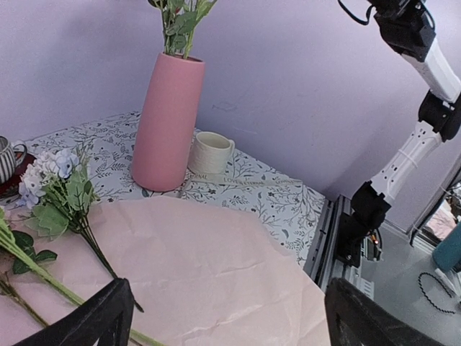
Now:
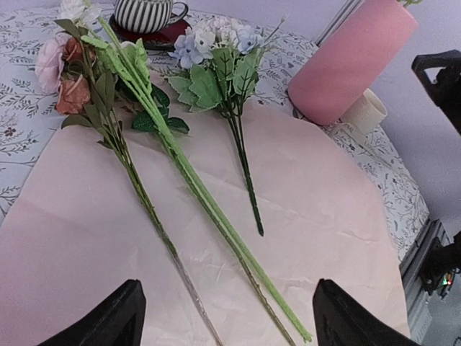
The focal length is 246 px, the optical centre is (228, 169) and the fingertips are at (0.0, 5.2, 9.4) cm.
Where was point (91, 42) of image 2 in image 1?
out of view
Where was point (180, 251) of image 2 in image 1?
out of view
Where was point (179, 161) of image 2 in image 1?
[54, 284]
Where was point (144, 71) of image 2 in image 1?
[4, 227]
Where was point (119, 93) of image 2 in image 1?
out of view
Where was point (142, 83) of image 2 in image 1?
[7, 236]
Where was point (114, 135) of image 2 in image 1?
[4, 284]
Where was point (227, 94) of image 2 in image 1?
[70, 214]
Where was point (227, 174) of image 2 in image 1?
[96, 277]
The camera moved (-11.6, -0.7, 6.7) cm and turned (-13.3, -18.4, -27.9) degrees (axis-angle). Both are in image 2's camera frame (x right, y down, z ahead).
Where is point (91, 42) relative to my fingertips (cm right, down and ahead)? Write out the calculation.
Same point in image 1: out of view, so can't triangulate
Depth: about 21.3 cm
Right of the camera: about -14.8 cm
Down from the camera: about -13.8 cm
From the fingertips = (right, down, depth) - fingertips = (-14.8, -13.8, 21.3) - (0.0, 5.2, 9.4) = (-14.8, -19.0, 11.9) cm
Would the fingertips close on that exact spot? no
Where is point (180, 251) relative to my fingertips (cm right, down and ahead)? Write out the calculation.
Same point in image 1: out of view, so can't triangulate
Depth: about 22.8 cm
Right of the camera: about -4.7 cm
Down from the camera: about 7.9 cm
From the fingertips = (right, down, depth) - fingertips = (-4.7, 7.9, 22.8) - (0.0, 5.2, 9.4) = (-4.7, 2.7, 13.4) cm
Would the fingertips close on that exact spot? no
